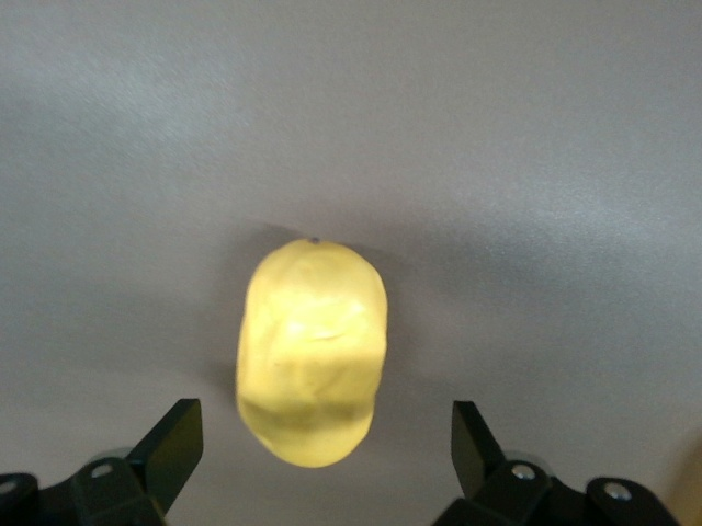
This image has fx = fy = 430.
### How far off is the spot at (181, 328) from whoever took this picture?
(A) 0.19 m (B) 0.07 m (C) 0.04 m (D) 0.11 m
(A) 0.19 m

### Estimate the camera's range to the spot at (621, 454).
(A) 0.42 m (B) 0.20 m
(B) 0.20 m

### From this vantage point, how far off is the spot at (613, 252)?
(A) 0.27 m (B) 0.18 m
(B) 0.18 m

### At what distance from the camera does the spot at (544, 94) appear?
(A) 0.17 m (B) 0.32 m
(A) 0.17 m

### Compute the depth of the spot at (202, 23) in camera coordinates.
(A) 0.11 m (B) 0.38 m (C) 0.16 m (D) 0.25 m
(C) 0.16 m

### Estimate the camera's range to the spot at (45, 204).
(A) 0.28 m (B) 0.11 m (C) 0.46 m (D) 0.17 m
(D) 0.17 m

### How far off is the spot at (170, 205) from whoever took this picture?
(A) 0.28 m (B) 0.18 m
(B) 0.18 m

